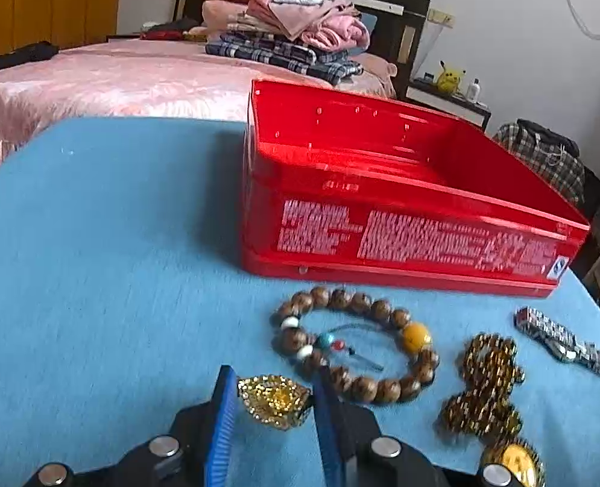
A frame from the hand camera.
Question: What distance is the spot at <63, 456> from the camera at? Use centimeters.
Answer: 9.6

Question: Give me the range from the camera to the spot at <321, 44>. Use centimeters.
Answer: 121.4

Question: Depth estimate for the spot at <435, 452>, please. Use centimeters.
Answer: 12.7

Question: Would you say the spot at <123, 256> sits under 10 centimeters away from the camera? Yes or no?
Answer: No.

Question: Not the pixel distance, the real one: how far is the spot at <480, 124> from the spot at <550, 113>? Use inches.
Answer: 25.7

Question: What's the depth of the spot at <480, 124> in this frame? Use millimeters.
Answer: 1752

